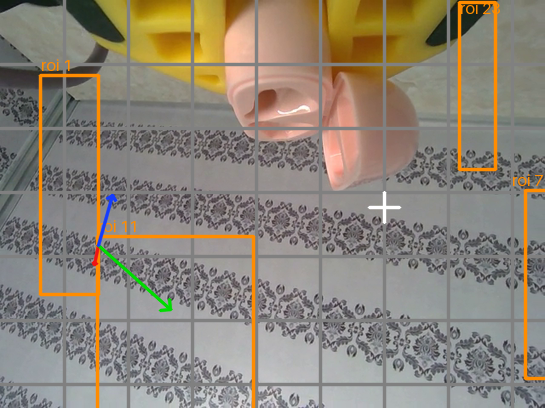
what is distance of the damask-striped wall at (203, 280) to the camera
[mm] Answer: approximately 550mm
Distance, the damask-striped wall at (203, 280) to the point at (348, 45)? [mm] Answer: approximately 530mm
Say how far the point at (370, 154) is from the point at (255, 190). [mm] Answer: approximately 536mm
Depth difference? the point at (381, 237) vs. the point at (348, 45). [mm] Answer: approximately 435mm
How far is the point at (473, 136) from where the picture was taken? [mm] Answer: approximately 521mm
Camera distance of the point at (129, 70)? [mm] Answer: approximately 633mm
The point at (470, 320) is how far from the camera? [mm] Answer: approximately 424mm
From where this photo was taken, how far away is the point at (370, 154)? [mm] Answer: approximately 61mm
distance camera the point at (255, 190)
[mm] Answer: approximately 594mm
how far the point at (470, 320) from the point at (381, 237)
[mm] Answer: approximately 154mm
